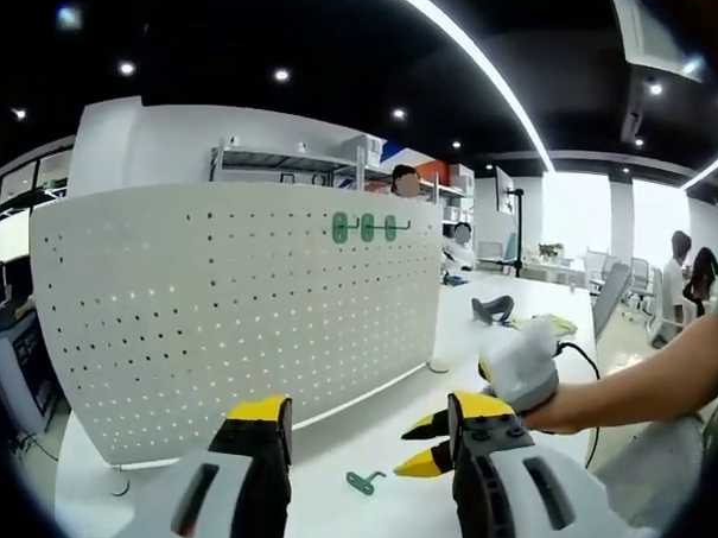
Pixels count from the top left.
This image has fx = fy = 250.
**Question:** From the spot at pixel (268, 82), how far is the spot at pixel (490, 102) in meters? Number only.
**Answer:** 2.844

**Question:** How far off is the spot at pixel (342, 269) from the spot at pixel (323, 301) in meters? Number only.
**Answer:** 0.055

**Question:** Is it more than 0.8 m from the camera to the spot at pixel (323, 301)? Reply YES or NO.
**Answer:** NO

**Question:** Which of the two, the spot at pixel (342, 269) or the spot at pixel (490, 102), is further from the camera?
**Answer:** spot at pixel (490, 102)

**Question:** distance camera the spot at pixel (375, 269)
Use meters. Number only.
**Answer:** 0.412

